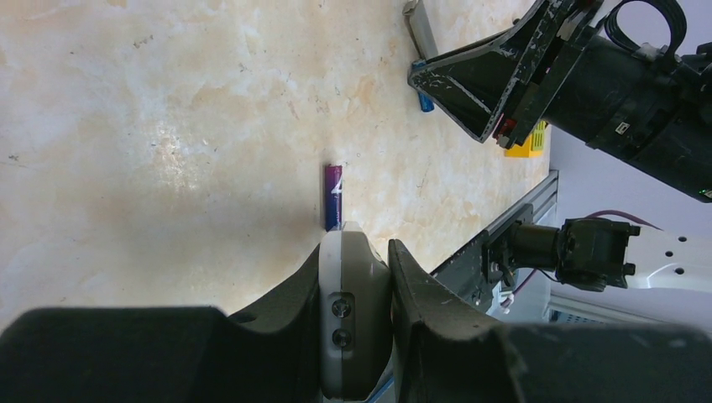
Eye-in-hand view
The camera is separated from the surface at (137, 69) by 143 millimeters.
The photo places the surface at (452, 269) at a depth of 398 millimeters.
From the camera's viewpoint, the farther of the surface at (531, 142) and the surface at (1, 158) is the surface at (531, 142).
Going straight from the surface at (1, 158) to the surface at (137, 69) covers 54 millimeters.
